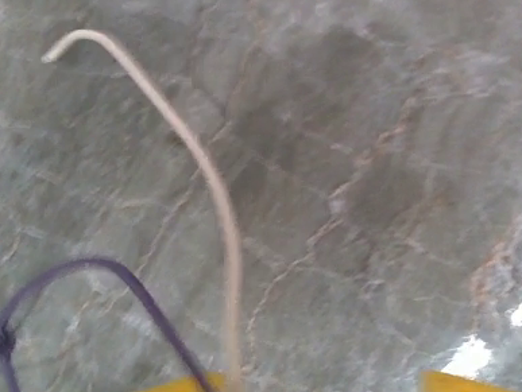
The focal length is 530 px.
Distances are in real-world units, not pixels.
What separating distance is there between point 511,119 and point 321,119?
42 millimetres

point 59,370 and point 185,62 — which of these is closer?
point 185,62

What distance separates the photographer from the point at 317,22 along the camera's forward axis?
11.3 cm

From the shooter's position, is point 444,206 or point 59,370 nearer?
point 444,206

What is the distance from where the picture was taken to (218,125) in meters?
0.122

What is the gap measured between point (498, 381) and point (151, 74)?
0.362 ft

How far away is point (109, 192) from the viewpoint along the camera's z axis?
0.130 m

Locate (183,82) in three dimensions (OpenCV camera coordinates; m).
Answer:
(-0.017, -0.025, 0.121)

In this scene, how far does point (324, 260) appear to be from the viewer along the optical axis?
0.124 metres

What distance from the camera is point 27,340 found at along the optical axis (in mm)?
142

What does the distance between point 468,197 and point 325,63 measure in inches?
1.73

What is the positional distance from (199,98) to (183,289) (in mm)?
46

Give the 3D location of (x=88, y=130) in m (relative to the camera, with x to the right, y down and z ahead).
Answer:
(-0.040, -0.015, 0.127)

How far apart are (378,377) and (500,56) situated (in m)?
0.081

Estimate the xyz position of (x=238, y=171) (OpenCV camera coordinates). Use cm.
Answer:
(-0.5, -0.6, 12.3)

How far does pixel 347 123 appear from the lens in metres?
0.117

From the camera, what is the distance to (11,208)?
5.30 inches

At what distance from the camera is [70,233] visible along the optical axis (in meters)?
0.134

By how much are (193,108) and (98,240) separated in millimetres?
40

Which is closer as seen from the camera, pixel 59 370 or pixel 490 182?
pixel 490 182

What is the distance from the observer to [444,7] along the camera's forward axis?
4.25 inches
